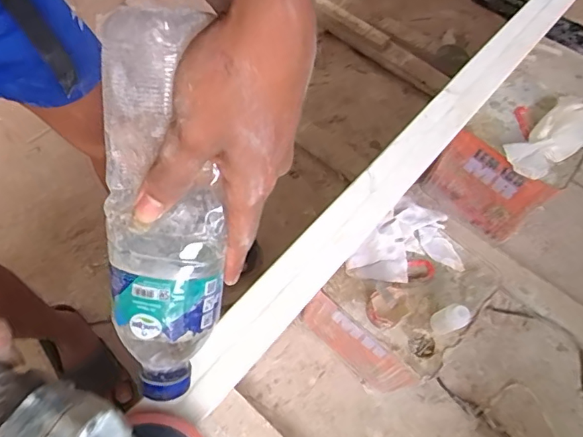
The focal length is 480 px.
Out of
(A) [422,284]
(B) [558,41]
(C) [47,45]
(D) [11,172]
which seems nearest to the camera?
(C) [47,45]

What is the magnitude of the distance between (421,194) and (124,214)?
1.037 metres

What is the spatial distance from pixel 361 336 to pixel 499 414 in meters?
0.376

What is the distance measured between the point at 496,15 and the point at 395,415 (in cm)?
121.9

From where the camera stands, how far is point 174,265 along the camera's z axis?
0.827ft

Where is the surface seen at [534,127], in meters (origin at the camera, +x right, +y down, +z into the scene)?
(0.494, -0.185, 0.972)

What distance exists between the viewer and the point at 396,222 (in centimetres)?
83.7

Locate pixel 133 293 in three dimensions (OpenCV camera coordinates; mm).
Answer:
(-84, 40, 258)

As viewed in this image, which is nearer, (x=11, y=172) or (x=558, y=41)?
(x=11, y=172)

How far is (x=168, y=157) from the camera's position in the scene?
0.228 meters

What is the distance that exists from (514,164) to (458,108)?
546mm

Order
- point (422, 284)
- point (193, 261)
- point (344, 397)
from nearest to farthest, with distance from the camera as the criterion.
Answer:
point (193, 261) → point (422, 284) → point (344, 397)

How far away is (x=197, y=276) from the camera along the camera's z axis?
0.255 meters

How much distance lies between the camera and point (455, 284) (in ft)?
2.719

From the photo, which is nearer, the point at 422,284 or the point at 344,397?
the point at 422,284

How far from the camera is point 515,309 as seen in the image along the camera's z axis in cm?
106.1

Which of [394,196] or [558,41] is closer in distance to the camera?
[394,196]

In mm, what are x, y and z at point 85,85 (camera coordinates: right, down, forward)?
(-246, -159, 569)

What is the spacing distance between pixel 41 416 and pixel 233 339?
0.151m

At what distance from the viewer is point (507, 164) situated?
3.053ft

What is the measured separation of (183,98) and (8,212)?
1187 mm

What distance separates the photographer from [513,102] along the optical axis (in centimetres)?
99.5

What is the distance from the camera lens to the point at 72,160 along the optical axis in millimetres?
1178
